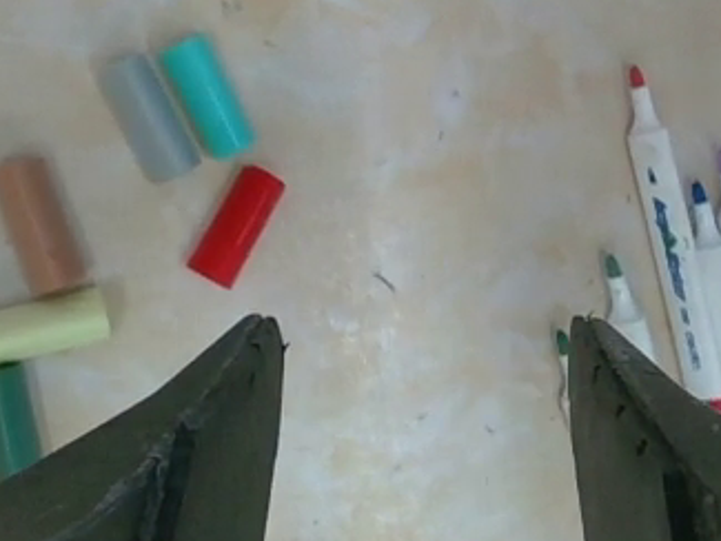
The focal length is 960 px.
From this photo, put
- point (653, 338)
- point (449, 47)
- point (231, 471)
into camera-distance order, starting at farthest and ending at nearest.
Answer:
1. point (653, 338)
2. point (449, 47)
3. point (231, 471)

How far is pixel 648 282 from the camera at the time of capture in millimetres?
294

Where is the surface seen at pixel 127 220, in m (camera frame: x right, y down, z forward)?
(-0.057, -0.013, 0.239)

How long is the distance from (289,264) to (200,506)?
15.8 cm

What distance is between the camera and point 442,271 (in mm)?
270

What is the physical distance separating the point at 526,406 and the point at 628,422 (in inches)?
7.09

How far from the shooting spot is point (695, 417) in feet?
0.33

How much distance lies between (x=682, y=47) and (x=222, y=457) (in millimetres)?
237

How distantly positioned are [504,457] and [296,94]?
121mm

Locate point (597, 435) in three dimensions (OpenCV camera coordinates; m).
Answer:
(0.031, 0.021, 0.123)

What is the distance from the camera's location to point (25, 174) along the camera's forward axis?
0.732ft

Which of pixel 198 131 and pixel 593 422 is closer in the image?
pixel 593 422

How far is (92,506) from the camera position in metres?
0.08

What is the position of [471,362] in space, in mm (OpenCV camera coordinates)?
(32, 26, 275)

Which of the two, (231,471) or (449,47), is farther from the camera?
(449,47)

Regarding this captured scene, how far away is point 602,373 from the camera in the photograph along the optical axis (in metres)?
0.12

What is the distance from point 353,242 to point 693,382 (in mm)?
119

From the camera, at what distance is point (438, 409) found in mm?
273

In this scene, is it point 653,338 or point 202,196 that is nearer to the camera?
point 202,196

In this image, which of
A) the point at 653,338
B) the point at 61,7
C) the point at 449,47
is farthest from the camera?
the point at 653,338

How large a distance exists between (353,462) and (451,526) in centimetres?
3.7

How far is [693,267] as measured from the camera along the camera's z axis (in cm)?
28.9

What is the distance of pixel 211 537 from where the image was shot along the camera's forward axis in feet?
0.34
